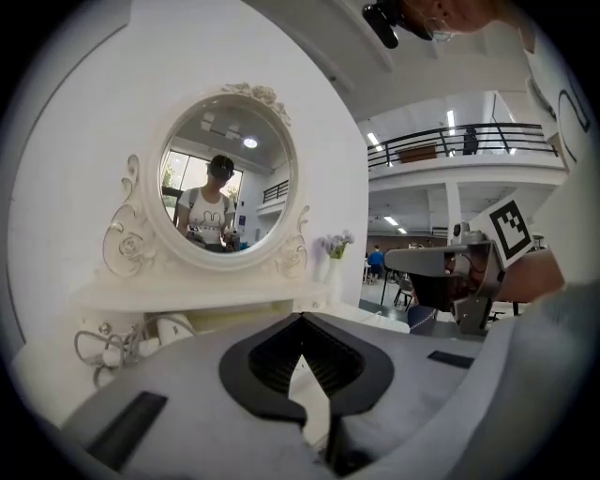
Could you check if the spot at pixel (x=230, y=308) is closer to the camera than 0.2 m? no
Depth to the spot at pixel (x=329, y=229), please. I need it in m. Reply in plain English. In this image, the depth of the spot at pixel (x=329, y=229) is roughly 0.750 m.
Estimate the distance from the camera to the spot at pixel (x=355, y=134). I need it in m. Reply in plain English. The estimated depth of the spot at pixel (x=355, y=134) from the camera is 1.055 m.
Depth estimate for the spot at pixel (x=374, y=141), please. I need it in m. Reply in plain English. The scene depth at the spot at pixel (x=374, y=141) is 4.198 m.
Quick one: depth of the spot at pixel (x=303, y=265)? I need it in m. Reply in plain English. Looking through the camera, the spot at pixel (x=303, y=265) is about 0.593 m away.
